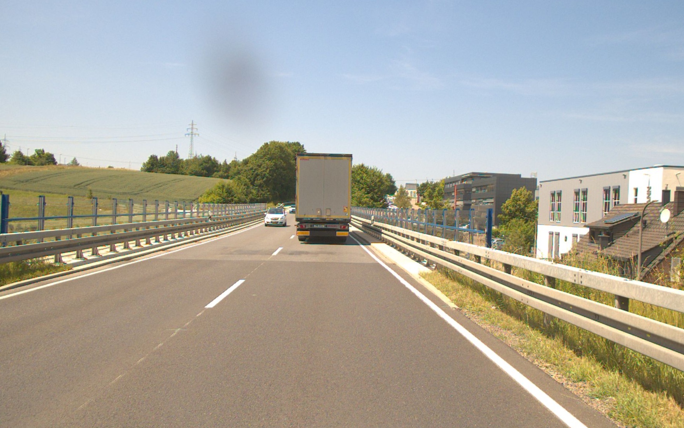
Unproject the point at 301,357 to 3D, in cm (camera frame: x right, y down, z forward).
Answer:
(-44, 147, 680)

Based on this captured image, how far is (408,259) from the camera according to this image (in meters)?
19.7

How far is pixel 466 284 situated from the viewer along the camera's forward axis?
40.8ft

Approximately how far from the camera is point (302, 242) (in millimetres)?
30645

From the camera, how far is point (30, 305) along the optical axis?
33.5ft

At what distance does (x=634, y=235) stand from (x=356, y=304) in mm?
38783

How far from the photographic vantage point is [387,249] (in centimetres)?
2455

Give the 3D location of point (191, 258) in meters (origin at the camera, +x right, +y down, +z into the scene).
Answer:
(-4.80, 1.35, 20.09)

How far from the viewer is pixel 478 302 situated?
418 inches

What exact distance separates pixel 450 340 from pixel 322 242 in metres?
22.9

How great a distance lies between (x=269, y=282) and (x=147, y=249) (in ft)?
32.0

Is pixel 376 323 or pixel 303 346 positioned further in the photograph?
pixel 376 323

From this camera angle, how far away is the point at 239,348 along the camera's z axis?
705 centimetres

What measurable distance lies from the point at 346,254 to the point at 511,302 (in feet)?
44.8

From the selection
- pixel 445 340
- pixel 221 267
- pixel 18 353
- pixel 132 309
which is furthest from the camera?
pixel 221 267

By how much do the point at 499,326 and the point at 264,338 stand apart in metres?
3.26

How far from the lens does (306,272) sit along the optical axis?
627 inches

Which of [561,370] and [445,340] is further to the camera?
[445,340]

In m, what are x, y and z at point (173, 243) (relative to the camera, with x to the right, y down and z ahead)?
(-6.86, 1.15, 25.69)

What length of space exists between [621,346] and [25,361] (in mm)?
6038

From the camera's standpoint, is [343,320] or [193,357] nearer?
[193,357]

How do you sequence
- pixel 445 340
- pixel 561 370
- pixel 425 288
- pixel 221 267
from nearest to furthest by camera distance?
pixel 561 370, pixel 445 340, pixel 425 288, pixel 221 267

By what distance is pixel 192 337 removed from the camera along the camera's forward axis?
7657 millimetres
